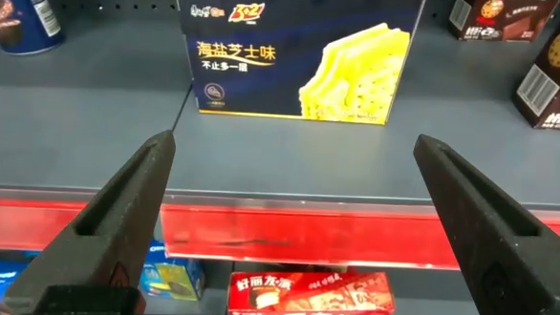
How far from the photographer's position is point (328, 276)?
0.503 metres

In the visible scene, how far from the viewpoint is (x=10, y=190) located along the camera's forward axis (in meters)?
0.220

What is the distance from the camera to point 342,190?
0.226 metres

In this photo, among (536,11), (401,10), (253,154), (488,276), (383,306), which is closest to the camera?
(488,276)

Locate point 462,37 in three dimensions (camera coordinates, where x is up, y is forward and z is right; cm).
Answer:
(15.3, 39.9, 23.2)

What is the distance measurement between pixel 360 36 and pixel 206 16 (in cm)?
11.1

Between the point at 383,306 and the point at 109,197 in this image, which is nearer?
the point at 109,197

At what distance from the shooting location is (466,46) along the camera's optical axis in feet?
1.276

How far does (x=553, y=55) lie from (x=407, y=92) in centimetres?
11.3

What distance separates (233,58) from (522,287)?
21.9 cm

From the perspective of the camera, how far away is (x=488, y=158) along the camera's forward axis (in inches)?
9.86

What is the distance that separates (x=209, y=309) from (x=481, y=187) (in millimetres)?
577

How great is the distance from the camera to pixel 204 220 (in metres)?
0.218

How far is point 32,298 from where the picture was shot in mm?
62

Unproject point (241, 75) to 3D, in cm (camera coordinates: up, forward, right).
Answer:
(6.6, 25.2, -3.1)

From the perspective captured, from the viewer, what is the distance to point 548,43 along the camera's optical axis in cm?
26.1

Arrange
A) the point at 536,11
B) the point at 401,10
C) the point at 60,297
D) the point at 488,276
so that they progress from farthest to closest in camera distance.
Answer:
1. the point at 536,11
2. the point at 401,10
3. the point at 488,276
4. the point at 60,297

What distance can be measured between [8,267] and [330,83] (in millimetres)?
555

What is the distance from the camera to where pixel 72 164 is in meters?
0.238

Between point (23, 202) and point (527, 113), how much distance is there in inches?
16.34

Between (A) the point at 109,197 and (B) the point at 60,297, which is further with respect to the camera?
(A) the point at 109,197

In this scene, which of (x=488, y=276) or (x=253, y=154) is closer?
(x=488, y=276)

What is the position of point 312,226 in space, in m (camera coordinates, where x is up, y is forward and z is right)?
(-0.047, 0.217, 0.023)
